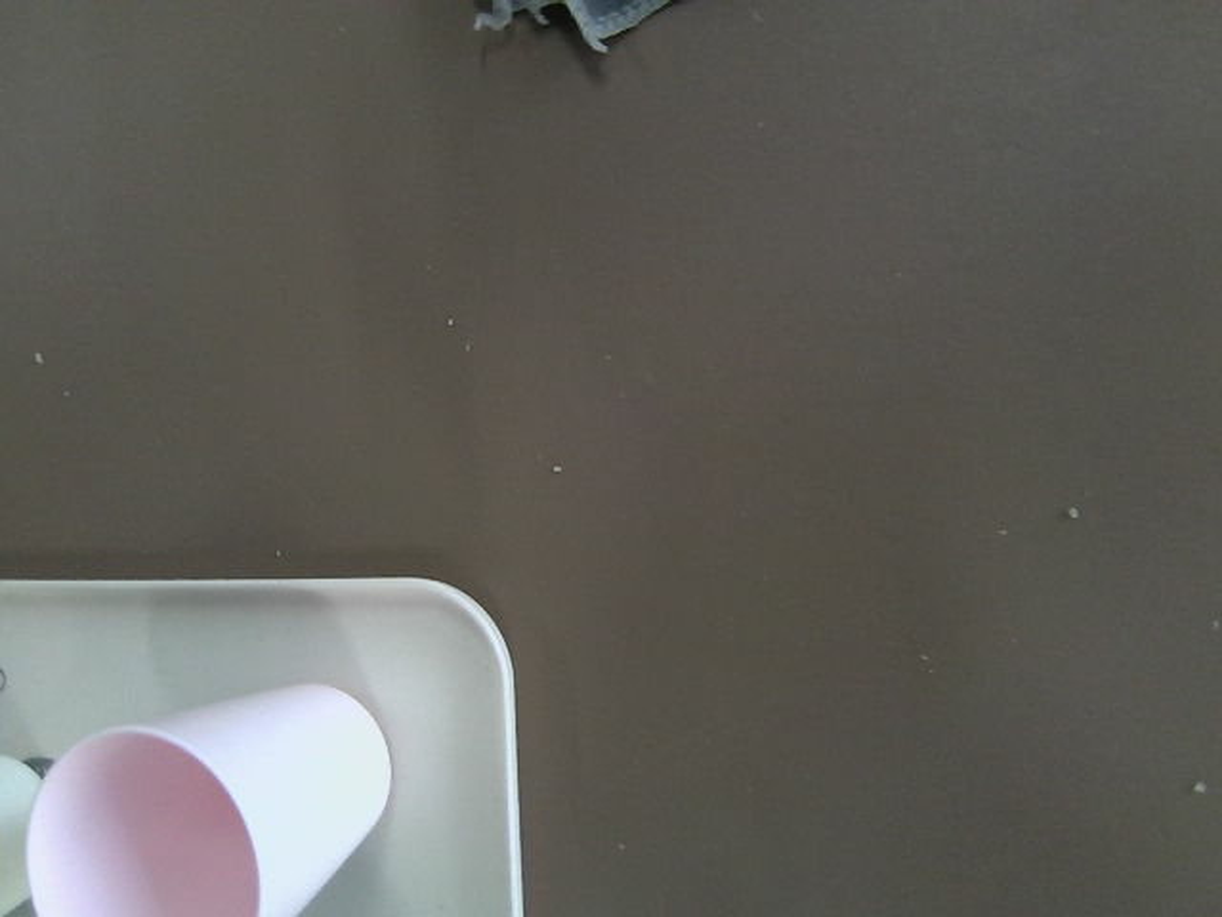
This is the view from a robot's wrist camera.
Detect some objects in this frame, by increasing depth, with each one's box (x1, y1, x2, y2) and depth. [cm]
1. pink plastic cup: [27, 686, 391, 917]; 21.8 cm
2. white tray: [0, 579, 523, 917]; 33.5 cm

